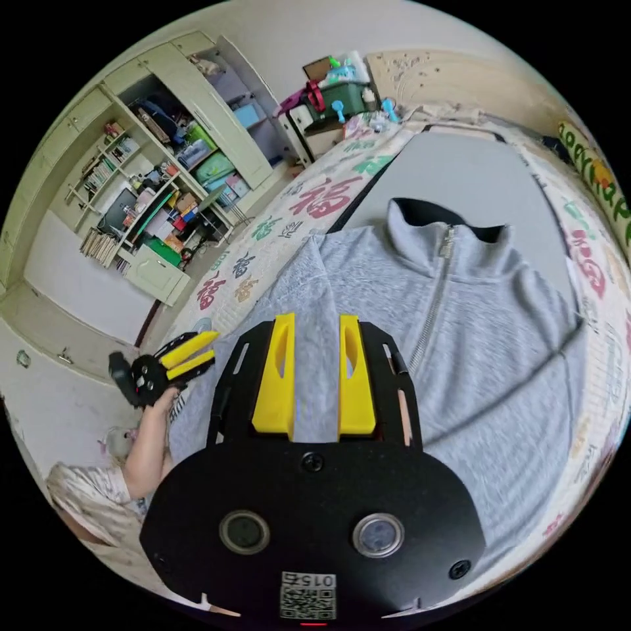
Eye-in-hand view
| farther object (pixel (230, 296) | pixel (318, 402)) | Pixel (230, 296) |
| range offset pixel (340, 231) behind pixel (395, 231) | 8.1 centimeters |
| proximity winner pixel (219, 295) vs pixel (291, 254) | Pixel (291, 254) |
